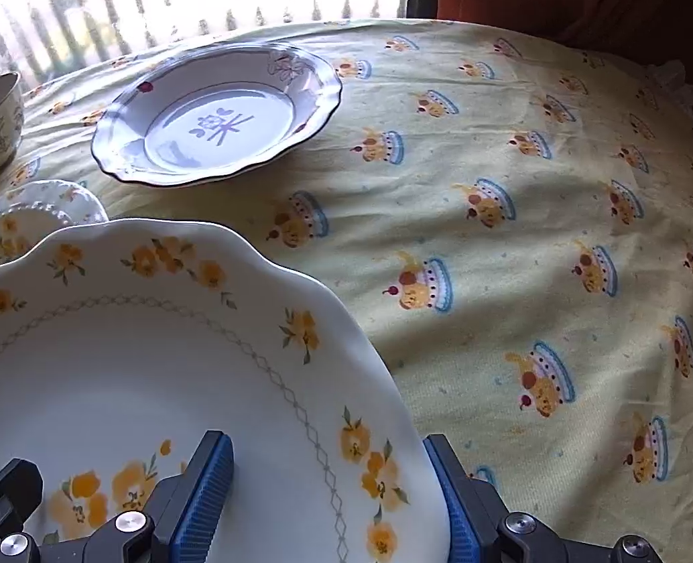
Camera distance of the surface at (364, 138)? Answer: 282 millimeters
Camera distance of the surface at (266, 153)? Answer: 227 millimeters
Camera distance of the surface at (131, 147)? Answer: 257 millimeters
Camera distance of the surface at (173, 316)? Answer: 120 millimeters
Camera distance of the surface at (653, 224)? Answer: 249 millimeters
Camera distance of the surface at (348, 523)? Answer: 87 millimeters
